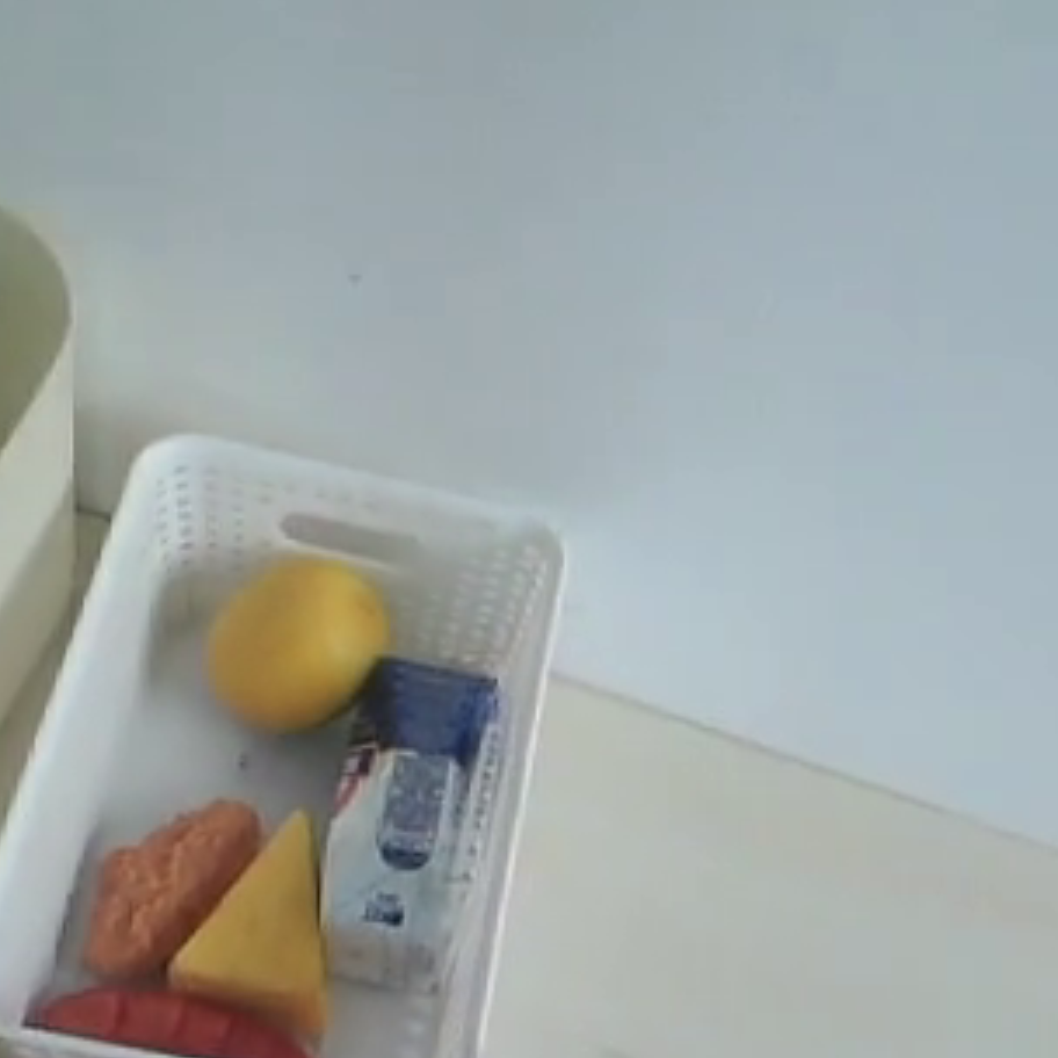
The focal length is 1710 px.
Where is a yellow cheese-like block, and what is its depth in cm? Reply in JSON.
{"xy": [252, 955], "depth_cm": 54.4}
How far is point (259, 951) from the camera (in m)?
0.544
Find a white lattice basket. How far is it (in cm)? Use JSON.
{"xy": [137, 746], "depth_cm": 60.3}
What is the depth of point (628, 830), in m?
0.632
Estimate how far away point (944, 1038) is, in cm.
61.0
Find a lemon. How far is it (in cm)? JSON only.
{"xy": [301, 635], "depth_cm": 58.0}
